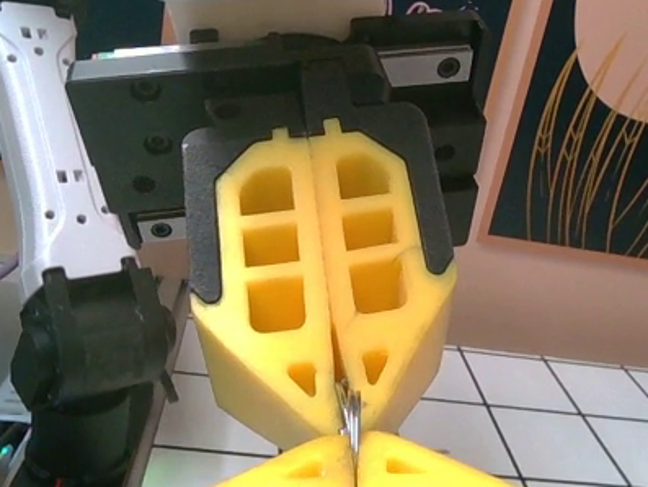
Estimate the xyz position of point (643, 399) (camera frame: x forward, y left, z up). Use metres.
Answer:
(0.679, -0.342, -0.166)

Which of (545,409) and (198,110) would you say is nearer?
(198,110)

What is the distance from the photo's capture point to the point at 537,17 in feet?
2.191

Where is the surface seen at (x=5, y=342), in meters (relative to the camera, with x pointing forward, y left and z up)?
(0.582, 0.284, -0.088)

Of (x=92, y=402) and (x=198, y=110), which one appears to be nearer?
(x=198, y=110)

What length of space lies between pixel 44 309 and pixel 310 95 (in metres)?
0.291

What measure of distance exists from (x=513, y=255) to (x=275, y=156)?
0.672 meters

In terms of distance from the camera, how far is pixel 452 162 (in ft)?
0.584

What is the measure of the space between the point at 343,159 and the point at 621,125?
26.77 inches

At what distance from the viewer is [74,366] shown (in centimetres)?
37.0

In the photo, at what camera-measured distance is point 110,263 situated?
1.326 feet

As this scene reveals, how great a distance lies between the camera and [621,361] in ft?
2.688

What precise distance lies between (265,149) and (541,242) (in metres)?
0.681

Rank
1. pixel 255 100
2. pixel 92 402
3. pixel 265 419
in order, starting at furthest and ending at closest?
pixel 92 402, pixel 255 100, pixel 265 419

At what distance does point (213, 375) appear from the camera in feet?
0.419

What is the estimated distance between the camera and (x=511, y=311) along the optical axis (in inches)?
30.86

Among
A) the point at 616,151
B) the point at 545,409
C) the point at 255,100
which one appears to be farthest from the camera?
the point at 616,151

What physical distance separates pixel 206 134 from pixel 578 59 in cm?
65.1

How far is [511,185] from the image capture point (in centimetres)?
73.4

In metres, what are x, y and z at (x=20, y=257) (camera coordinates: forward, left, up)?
(0.405, 0.189, -0.008)

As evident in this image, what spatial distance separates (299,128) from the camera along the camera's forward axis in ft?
0.462

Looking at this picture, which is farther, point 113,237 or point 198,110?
point 113,237
